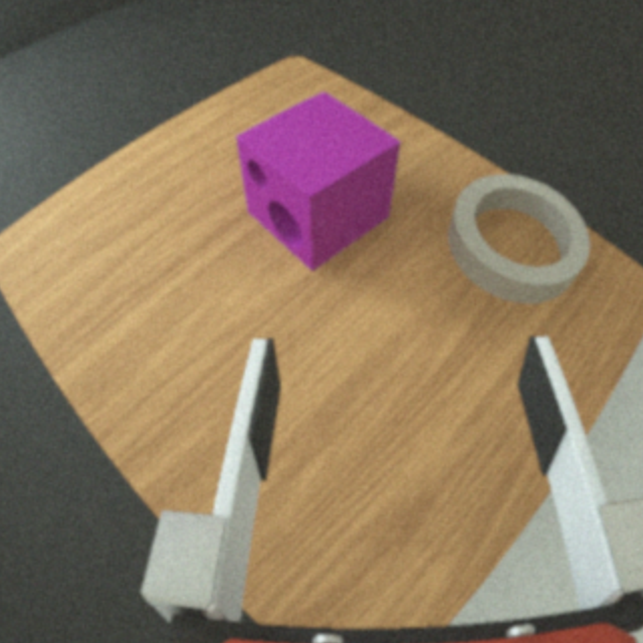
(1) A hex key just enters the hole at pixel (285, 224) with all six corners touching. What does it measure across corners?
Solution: 37 millimeters
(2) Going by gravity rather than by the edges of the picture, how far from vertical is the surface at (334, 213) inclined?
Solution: 0°
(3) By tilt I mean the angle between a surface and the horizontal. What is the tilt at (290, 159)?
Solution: 0°
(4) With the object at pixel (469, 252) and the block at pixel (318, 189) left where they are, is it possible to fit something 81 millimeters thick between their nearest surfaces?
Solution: no
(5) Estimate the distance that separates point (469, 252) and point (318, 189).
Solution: 115 millimeters
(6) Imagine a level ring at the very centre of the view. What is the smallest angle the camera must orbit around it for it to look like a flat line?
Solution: 60°
